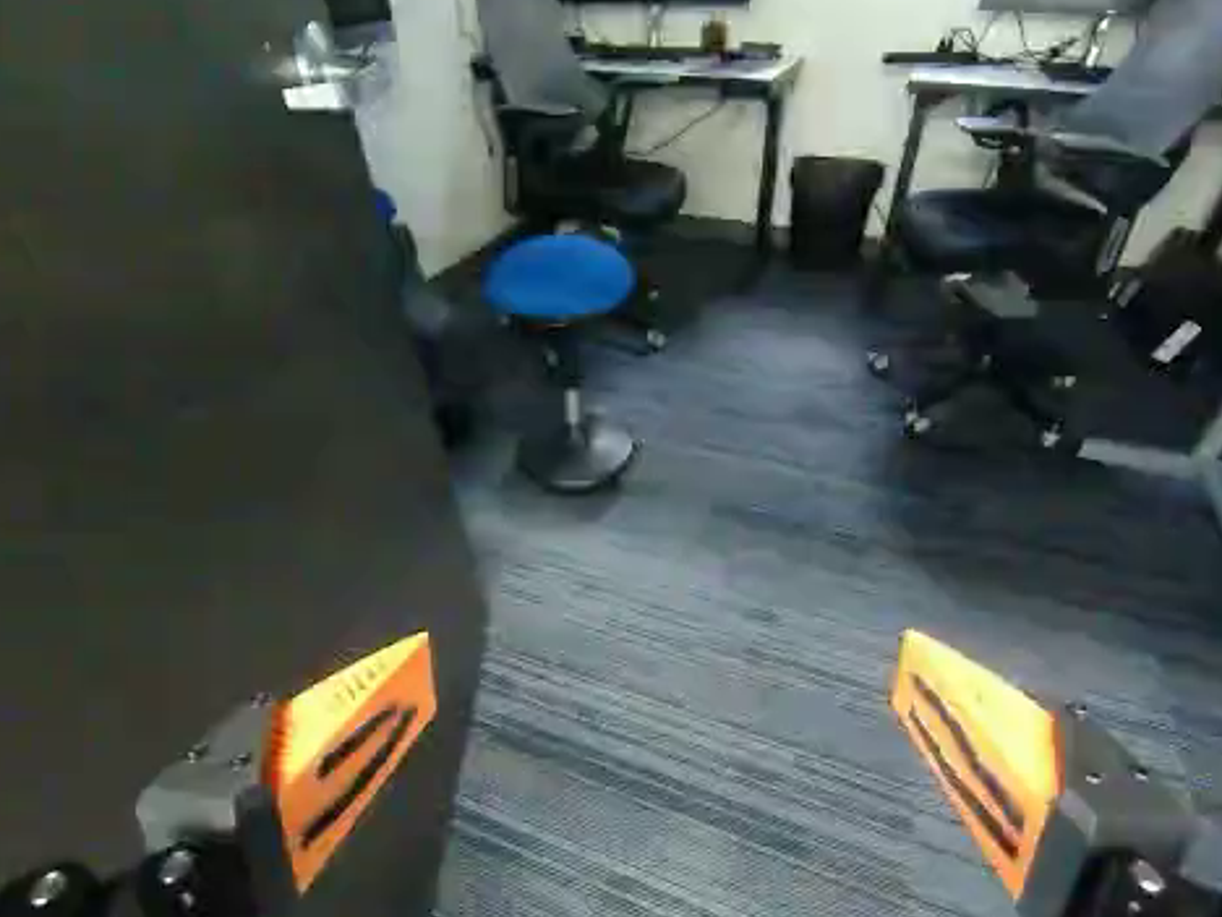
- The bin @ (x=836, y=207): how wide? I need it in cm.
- 30.4cm
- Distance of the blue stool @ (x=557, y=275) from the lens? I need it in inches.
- 52.6in
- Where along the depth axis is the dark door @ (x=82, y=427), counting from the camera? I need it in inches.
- 14.3in
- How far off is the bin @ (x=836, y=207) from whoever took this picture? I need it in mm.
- 2503mm
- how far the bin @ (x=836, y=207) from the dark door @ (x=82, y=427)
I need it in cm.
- 265.8cm
